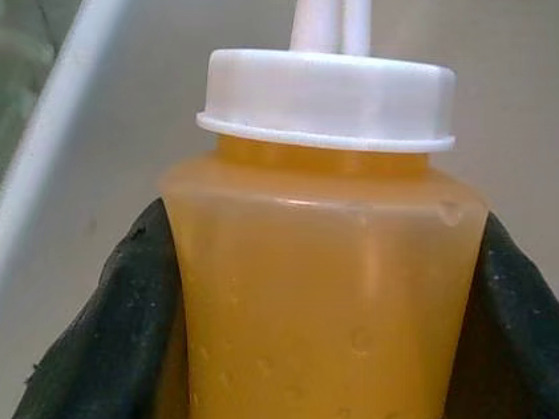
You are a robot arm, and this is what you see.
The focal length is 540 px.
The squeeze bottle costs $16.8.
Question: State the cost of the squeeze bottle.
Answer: The squeeze bottle costs $16.8.

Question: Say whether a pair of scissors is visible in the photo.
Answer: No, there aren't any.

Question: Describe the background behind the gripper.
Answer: It is a plain, pale greyish surface with a lighter strip running diagonally on the left.

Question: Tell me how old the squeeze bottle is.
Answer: Can't tell from the photo.

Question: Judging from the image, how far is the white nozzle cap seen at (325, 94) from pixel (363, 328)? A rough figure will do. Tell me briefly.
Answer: The distance is about 0.03 metres.

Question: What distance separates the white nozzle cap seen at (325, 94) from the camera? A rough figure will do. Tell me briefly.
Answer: Roughly 0.07 metres from the viewpoint.

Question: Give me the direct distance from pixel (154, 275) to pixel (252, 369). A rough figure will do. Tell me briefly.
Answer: Approximately 0.02 metres.

